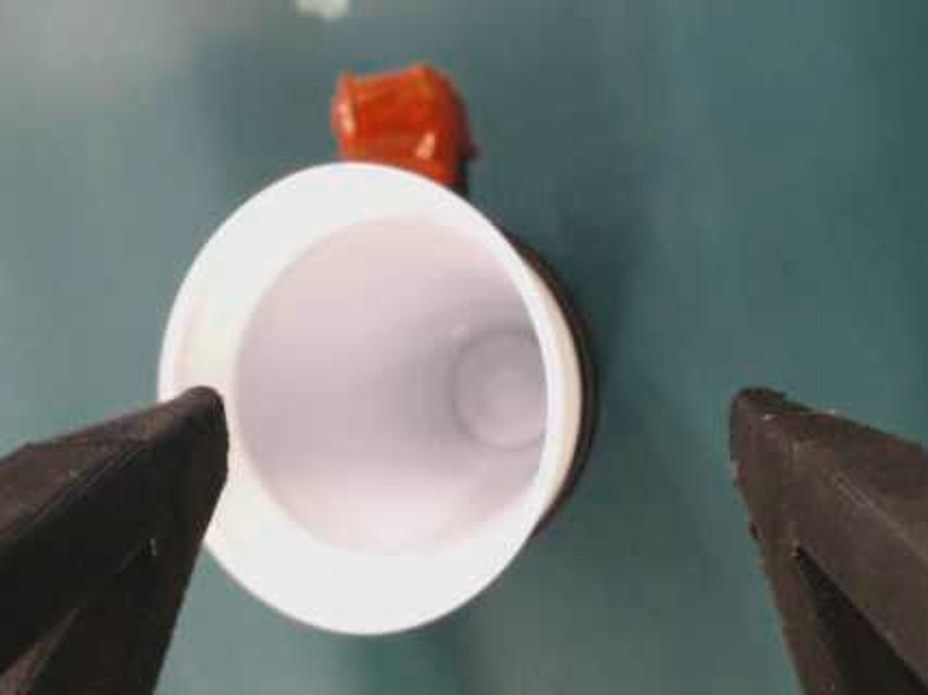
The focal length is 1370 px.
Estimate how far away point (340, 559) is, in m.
0.258
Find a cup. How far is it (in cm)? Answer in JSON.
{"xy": [379, 413], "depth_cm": 29.2}
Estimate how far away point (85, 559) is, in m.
0.089
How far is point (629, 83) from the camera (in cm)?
31.9
